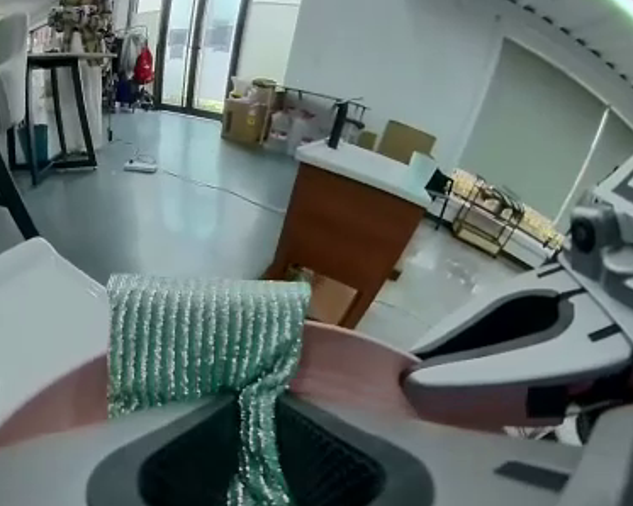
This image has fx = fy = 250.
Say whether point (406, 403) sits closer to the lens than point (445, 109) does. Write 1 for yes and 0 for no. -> 1
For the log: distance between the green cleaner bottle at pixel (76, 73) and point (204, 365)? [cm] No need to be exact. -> Can't see any green cleaner bottle.
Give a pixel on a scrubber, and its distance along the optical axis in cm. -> (211, 340), 10cm
